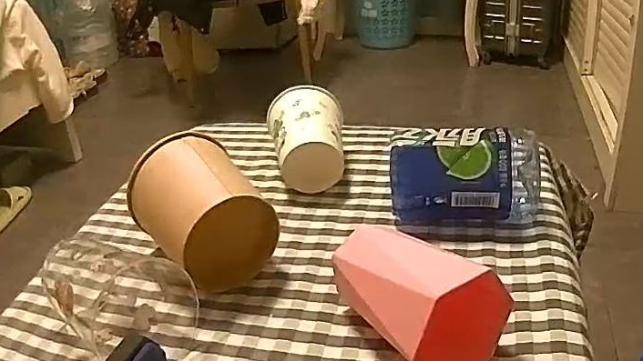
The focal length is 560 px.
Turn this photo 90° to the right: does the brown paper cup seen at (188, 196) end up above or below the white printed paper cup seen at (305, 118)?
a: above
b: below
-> a
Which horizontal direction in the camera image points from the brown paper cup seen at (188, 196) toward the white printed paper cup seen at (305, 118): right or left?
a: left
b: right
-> b
